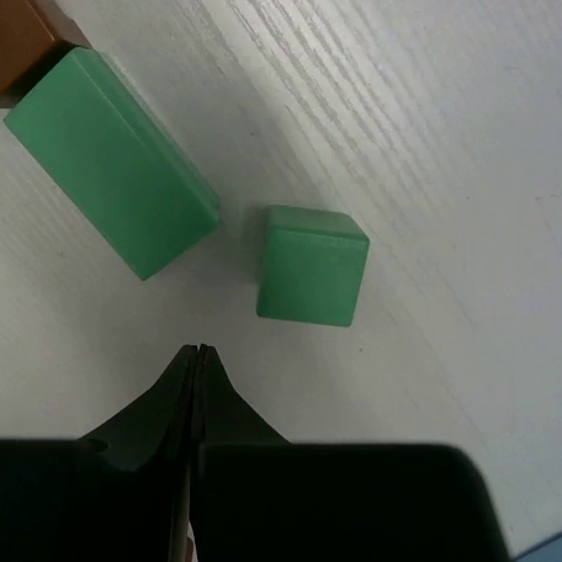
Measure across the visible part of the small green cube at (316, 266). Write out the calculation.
Real span ≈ 3.0 cm
Edge pixels: (262, 260), (362, 272)
Span in pixels = √((362 - 262)² + (272 - 260)²) = 101 px
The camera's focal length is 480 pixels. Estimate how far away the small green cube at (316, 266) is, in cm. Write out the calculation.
Distance from the camera = focal length · real span / span in pixels = 480 · 3.0 / 101 = 14.3 cm
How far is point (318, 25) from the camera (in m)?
0.14
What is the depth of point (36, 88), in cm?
12.7
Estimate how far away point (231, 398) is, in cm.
10.1
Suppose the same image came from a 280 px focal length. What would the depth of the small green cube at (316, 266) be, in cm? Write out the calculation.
Distance from the camera = focal length · real span / span in pixels = 280 · 3.0 / 101 = 8.3 cm
